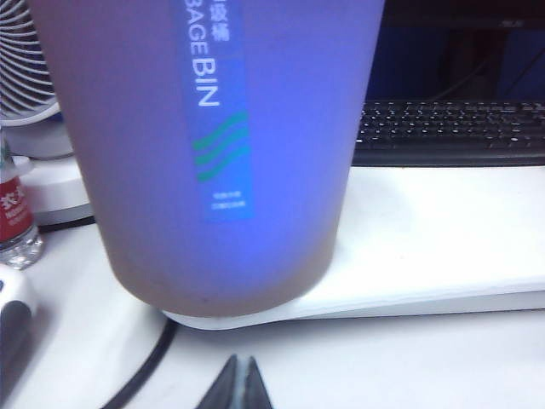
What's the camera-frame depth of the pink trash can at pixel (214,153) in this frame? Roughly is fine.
I'd estimate 17 centimeters.

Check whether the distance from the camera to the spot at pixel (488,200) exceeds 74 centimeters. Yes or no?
no

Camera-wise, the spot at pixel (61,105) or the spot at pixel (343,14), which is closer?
That would be the spot at pixel (343,14).

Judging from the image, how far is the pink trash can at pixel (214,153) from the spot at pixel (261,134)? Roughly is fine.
Around 2 centimeters.

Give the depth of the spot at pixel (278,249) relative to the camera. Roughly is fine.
Its depth is about 21 centimeters.

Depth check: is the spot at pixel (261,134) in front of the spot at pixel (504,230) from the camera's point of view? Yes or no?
yes

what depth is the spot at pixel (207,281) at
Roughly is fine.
Around 21 centimeters.

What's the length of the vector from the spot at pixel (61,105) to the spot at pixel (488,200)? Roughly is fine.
It's about 34 centimeters.

